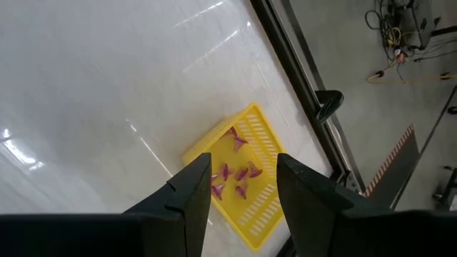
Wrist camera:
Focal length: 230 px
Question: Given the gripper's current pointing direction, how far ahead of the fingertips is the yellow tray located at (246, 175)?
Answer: approx. 19.5 centimeters

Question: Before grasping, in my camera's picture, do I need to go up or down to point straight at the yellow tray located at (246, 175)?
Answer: down

